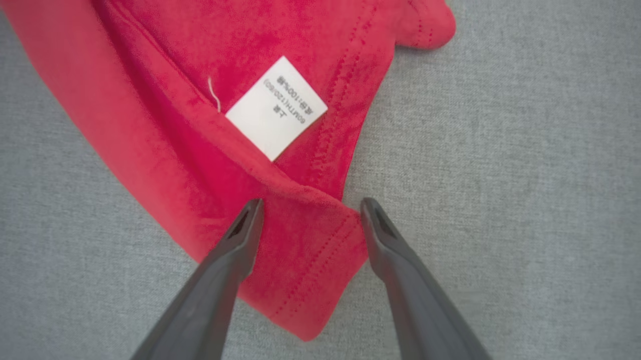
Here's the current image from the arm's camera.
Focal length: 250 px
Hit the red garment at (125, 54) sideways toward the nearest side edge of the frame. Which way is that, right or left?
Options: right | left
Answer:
left
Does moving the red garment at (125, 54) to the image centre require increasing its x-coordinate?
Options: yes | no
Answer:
yes
